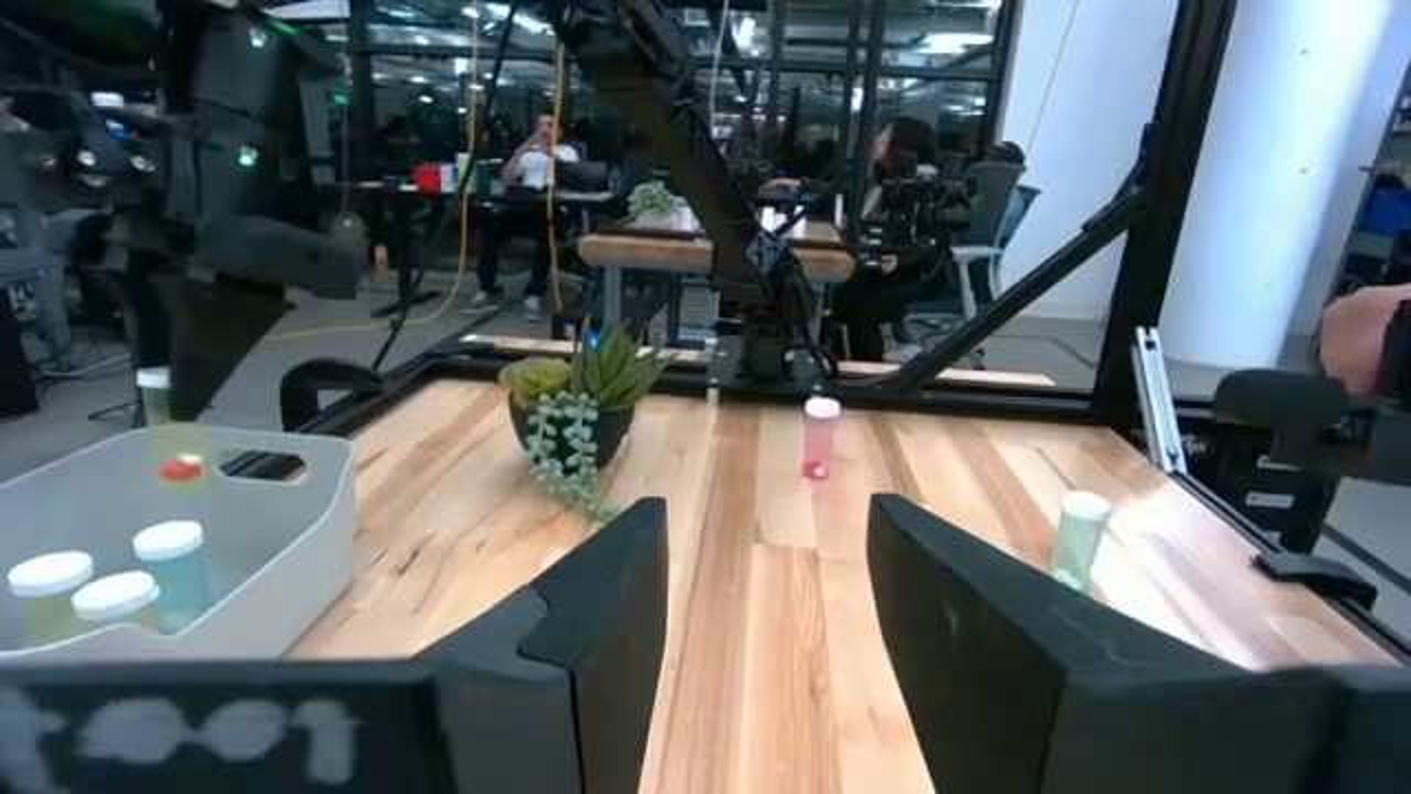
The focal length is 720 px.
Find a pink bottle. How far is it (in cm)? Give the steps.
Pixel: (821, 409)
Edge pixels: (820, 479), (823, 398)
Apparent span = sqrt((823 - 820)^2 + (479 - 398)^2) = 81 px
Physical span ≈ 6.8 cm
Depth = focal length * physical span / apparent span = 720 * 6.8 / 81 = 60.4 cm
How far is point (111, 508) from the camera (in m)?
0.39
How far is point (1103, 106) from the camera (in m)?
3.56
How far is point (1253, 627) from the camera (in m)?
0.42
